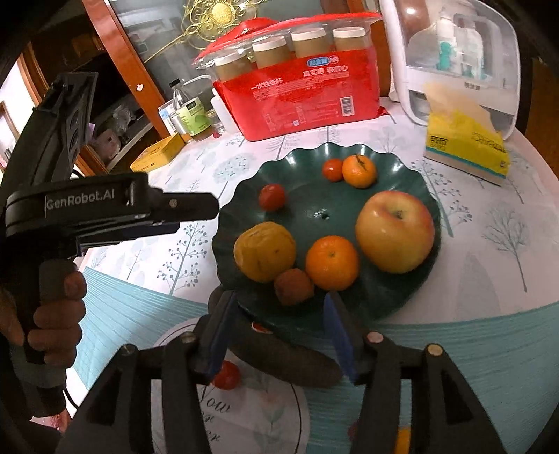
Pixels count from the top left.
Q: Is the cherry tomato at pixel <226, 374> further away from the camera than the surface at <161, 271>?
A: No
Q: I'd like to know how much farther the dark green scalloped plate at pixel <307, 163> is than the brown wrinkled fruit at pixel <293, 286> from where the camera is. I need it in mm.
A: 112
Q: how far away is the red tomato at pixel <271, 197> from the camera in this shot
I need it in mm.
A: 238
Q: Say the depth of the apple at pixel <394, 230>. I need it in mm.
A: 133
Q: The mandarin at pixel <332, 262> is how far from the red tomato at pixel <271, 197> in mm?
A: 113
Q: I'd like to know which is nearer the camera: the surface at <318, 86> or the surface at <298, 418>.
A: surface at <298, 418>
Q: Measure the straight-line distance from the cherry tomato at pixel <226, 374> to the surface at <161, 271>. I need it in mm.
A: 189
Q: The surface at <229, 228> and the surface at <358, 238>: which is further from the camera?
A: surface at <229, 228>
